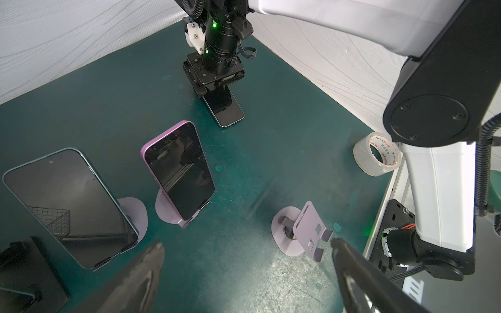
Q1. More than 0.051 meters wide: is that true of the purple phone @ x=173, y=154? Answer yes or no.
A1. Yes.

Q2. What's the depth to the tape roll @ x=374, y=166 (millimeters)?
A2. 418 millimeters.

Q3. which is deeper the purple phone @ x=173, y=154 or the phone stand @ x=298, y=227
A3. The phone stand.

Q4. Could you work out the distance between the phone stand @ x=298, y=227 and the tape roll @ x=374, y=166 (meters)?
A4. 0.279 meters.

